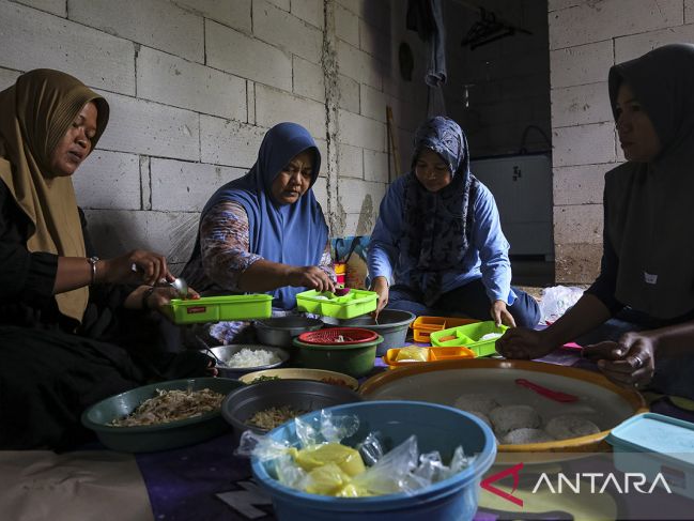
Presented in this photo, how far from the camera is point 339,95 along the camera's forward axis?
407 centimetres

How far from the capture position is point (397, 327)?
72.2 inches

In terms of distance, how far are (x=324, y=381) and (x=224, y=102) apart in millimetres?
2132

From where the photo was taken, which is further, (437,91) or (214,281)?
(437,91)

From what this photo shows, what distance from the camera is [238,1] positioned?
10.1 feet

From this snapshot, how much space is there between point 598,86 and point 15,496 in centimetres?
419

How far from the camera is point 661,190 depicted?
1.51m

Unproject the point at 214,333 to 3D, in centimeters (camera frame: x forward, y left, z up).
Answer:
(204, 52, -29)

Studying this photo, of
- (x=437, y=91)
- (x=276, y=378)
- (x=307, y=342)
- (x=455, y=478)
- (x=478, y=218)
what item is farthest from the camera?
(x=437, y=91)

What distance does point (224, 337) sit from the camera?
205 cm

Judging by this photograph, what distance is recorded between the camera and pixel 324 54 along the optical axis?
12.8ft

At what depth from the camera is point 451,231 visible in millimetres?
2543

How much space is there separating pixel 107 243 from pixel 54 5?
1006 millimetres

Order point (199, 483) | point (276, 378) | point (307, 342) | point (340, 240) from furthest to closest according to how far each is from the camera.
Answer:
point (340, 240) → point (307, 342) → point (276, 378) → point (199, 483)

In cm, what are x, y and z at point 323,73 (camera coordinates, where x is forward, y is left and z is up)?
(389, 18, 141)

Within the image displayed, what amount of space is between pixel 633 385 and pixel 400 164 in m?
4.14

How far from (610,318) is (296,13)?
294 centimetres

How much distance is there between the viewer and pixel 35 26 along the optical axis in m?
2.08

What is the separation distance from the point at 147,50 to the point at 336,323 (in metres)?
1.65

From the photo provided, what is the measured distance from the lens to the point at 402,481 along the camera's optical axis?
0.61m

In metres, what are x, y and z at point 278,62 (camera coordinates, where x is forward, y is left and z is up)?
(3.41, 0.45, 1.31)

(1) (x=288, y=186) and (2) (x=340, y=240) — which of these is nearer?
(1) (x=288, y=186)

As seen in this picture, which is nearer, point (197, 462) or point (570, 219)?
point (197, 462)
